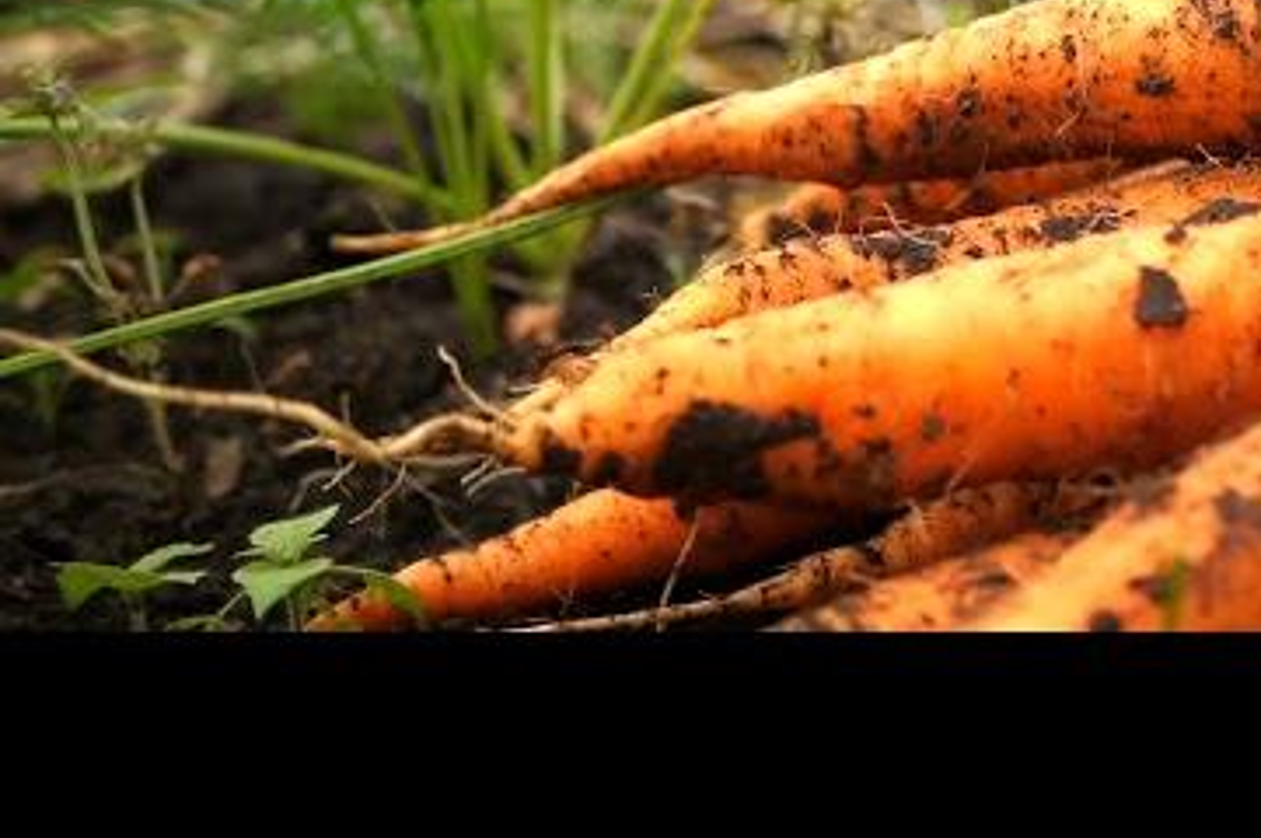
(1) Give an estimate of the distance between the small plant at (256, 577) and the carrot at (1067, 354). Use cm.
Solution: About 11.1 centimeters, straight-line.
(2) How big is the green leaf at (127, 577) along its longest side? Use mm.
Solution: I'd guess 20 millimeters.
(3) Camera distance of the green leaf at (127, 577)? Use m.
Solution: Estimated at 0.542 meters.
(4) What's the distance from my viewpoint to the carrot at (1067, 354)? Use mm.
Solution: About 541 millimeters from the camera.
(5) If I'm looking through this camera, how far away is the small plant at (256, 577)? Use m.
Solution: Approximately 0.530 meters.
